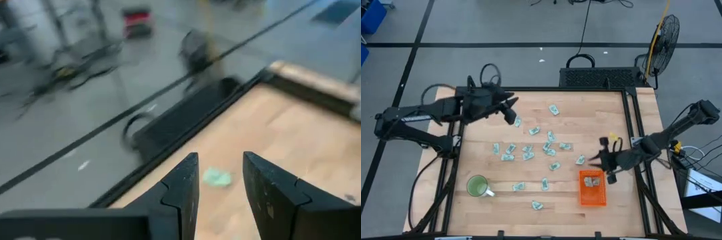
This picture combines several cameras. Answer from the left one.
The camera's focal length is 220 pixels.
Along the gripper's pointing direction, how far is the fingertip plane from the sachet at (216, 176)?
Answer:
Roughly 306 mm
